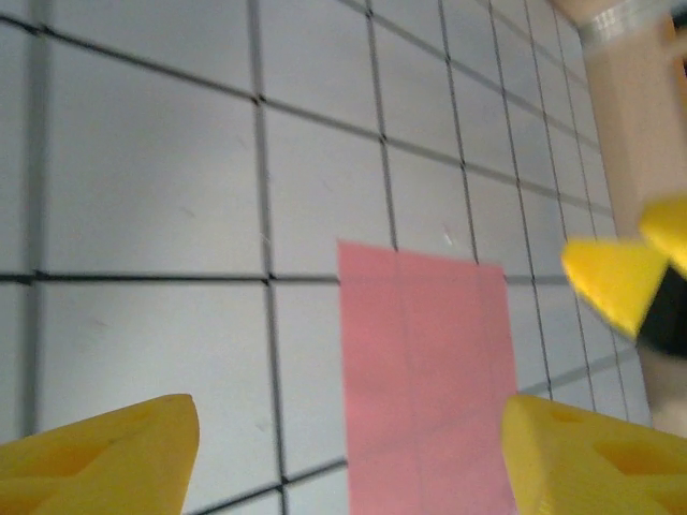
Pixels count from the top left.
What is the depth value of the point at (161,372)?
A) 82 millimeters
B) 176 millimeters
B) 176 millimeters
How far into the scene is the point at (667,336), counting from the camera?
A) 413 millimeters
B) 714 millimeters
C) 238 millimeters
C) 238 millimeters
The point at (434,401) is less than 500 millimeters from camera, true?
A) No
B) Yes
B) Yes
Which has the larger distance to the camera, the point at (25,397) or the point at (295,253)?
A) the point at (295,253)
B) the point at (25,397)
A) the point at (295,253)
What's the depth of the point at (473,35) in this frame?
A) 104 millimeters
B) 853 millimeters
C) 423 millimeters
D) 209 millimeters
C) 423 millimeters
